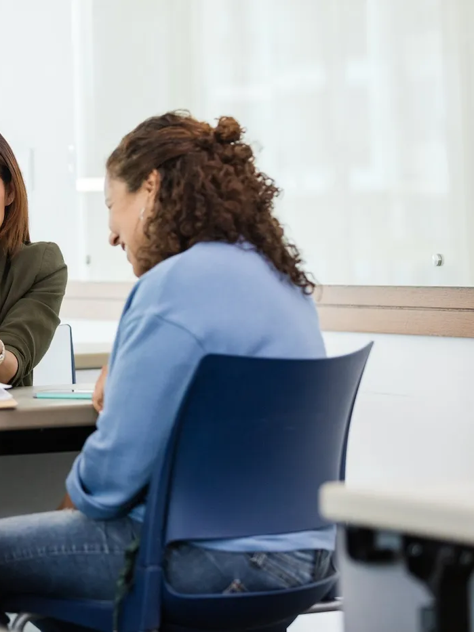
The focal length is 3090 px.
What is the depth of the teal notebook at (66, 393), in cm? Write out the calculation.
Edge pixels: (34, 394), (92, 394)
Actual span ≈ 10.2 cm
Apparent span = 92 − 34 = 58 px
Depth = focal length × actual span / apparent span = 3090 × 10.2 / 58 = 543.4 cm
